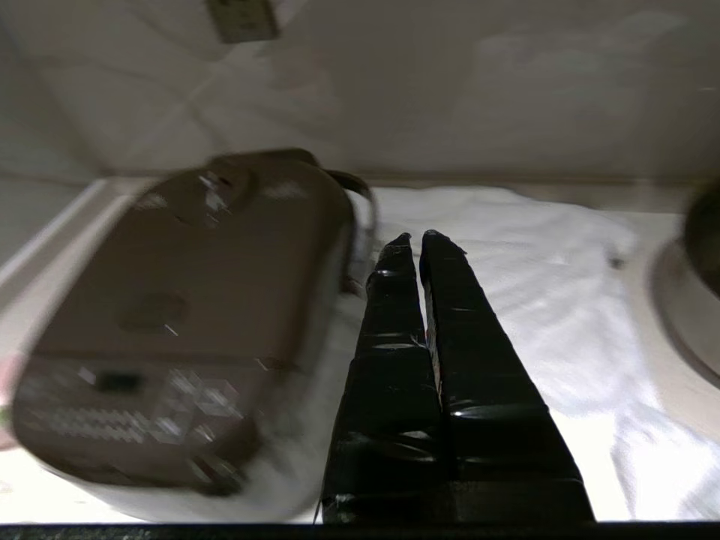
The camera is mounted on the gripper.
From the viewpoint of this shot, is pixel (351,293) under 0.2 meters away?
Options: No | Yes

No

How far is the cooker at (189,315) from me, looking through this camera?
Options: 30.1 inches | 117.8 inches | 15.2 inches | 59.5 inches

15.2 inches

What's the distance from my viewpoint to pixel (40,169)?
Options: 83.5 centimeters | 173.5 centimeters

83.5 centimeters

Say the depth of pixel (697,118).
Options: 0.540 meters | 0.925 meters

0.540 meters

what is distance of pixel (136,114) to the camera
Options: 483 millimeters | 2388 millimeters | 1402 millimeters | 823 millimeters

823 millimeters

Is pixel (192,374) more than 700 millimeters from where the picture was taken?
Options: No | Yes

No

